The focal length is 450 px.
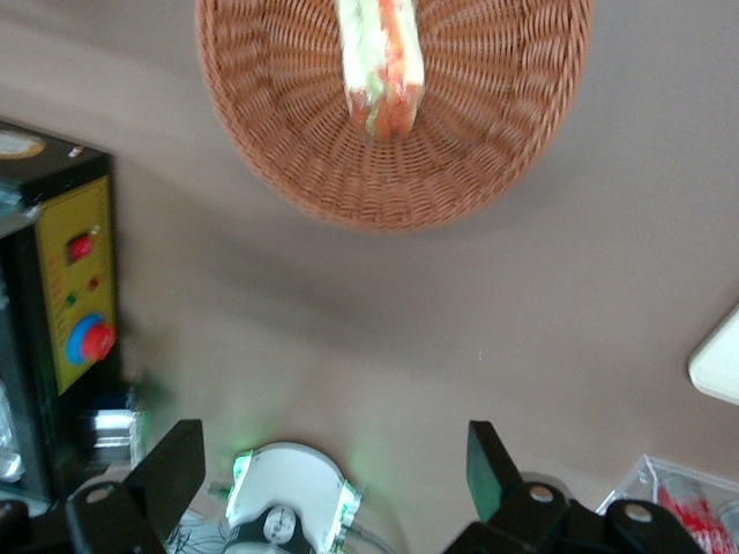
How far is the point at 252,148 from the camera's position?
1.263 feet

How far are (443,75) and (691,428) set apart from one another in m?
0.50

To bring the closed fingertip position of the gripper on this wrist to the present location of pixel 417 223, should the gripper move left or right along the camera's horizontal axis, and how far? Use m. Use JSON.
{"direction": "right", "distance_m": 0.052}

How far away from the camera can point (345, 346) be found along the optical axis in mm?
548

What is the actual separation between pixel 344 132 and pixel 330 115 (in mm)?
18

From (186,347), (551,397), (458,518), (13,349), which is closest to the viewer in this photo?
(13,349)

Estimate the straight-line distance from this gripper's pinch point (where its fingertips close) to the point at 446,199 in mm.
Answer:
275

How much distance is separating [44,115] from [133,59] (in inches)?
4.94

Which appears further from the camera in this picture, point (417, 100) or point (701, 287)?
point (701, 287)

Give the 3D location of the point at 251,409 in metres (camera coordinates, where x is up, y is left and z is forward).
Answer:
(-0.177, 0.171, 0.628)

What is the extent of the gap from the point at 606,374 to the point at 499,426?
147 millimetres

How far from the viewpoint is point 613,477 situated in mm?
592

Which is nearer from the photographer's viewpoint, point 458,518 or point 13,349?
point 13,349

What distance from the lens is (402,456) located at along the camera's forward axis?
631mm

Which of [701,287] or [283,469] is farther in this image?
[283,469]

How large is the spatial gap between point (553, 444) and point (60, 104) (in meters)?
0.69

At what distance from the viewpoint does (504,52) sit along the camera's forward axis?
1.184ft

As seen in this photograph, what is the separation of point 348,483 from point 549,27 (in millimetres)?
627

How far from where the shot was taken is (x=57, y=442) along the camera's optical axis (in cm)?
53.0

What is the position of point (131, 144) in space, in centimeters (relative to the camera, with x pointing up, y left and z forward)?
(14.3, 24.9, 45.9)

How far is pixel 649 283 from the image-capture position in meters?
0.45

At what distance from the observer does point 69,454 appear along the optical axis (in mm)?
560

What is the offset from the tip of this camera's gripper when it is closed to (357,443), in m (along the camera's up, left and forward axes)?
(-0.174, 0.009, 0.468)

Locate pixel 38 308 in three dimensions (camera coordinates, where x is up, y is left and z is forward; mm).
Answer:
(-25, 320, 427)

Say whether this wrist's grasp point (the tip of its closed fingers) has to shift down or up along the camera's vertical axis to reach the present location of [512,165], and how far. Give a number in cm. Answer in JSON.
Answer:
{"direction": "up", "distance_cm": 14.8}

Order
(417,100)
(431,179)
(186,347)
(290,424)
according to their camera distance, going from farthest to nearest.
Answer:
(290,424) > (186,347) > (431,179) > (417,100)

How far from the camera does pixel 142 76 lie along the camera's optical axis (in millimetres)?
424
